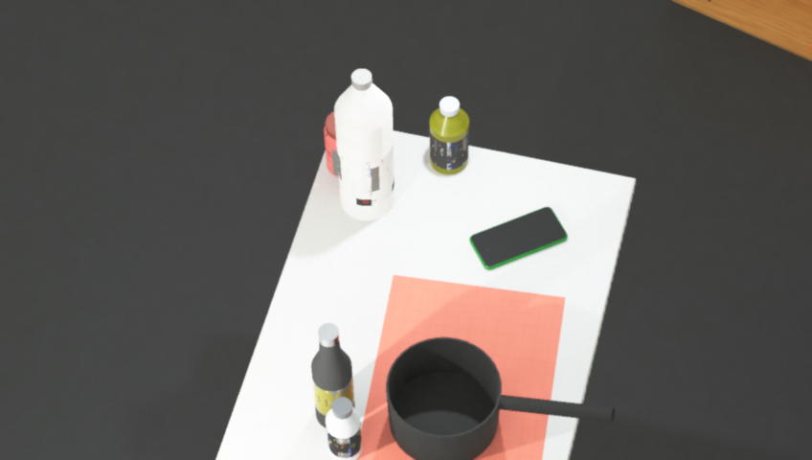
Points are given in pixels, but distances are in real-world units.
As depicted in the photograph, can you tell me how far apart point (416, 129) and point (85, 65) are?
77.0 centimetres

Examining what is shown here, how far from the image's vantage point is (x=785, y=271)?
13.785 feet

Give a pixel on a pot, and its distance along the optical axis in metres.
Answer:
(458, 401), 3.037 metres

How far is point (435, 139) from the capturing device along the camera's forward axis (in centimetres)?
322.2

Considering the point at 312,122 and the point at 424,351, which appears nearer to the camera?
the point at 424,351

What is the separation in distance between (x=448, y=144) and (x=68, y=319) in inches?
49.44

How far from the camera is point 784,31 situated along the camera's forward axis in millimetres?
4566

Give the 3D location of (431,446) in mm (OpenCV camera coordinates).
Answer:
(37, 314, 2926)

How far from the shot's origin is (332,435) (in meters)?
2.92

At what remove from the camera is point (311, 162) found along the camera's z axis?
14.375 ft

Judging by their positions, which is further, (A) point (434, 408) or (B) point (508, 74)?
(B) point (508, 74)

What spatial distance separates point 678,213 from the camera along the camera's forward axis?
429.1 centimetres

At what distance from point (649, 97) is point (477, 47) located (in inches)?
16.05

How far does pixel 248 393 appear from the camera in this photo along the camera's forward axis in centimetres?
305.5

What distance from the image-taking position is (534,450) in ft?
9.81

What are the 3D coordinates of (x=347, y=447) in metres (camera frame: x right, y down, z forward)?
(-0.086, 0.317, 2.944)

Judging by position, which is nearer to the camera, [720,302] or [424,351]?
[424,351]

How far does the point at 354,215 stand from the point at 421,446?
461mm
